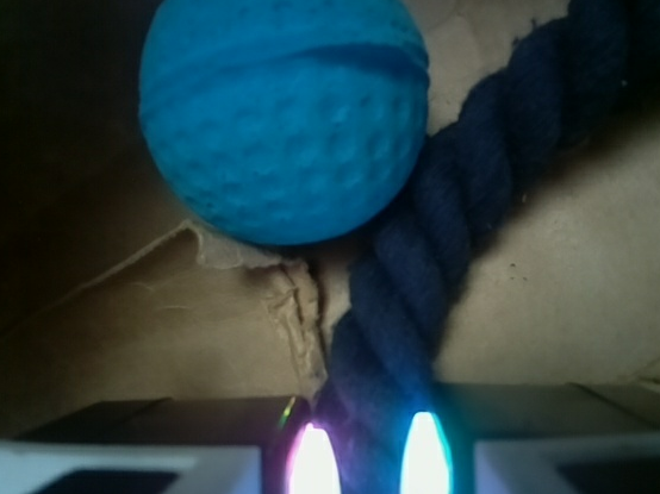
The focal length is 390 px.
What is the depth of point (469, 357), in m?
0.065
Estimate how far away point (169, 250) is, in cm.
7.5
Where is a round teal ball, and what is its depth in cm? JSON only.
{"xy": [284, 100], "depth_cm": 3.9}
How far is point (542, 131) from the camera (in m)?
0.049
